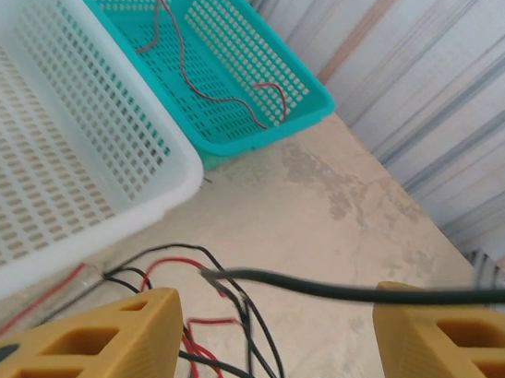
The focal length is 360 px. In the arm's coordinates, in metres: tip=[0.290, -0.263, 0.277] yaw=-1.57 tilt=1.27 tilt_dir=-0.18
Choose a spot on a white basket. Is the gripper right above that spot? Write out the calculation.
White basket: pixel (87, 160)
Going straight down, the gripper lands: below the image
Offset right in the image ≈ -0.082 m
Offset up in the image ≈ 0.220 m
Image right, in the arm's axes = (cos(yaw), sin(yaw)) = (cos(-1.57), sin(-1.57)) = (0.001, -1.000)
Image up, in the arm's axes = (-sin(yaw), cos(yaw)) = (1.000, 0.001)
Move = offset right × image right + offset up × image up = -0.082 × (0.001, -1.000) + 0.220 × (1.000, 0.001) = (0.220, 0.082) m
Target = tip + move = (0.290, -0.263) + (0.220, 0.082) = (0.510, -0.181) m
Distance to move = √(0.220² + 0.082²) = 0.235 m
Lined up (within 0.02 m)? 0.235 ≥ 0.02, so no
